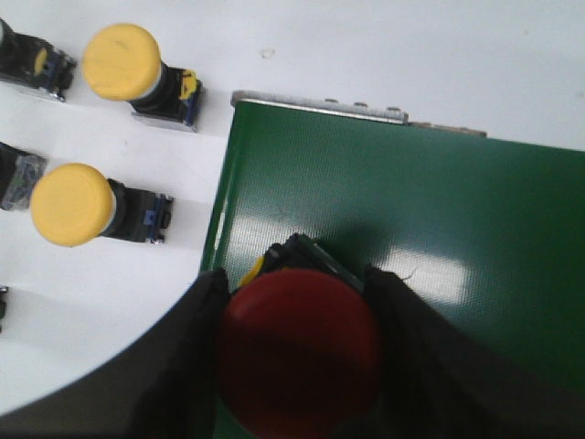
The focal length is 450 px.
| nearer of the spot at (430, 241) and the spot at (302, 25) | The spot at (430, 241). |
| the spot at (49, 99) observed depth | 29.1 cm. |
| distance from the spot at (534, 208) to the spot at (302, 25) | 17.4 cm. |
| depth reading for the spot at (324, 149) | 19.7 cm. |
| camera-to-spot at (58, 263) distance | 28.0 cm. |
